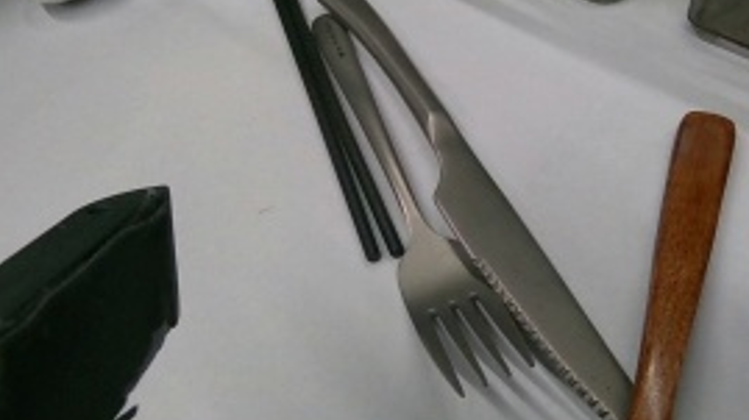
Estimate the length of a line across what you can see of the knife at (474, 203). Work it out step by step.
Physical span ≈ 1.8 cm
Opposite edges: (448, 221), (496, 188)
Apparent span = sqrt((496 - 448)^2 + (221 - 188)^2) = 58 px
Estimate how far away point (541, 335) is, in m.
0.150
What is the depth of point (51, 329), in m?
0.060
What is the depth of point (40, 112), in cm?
26.7
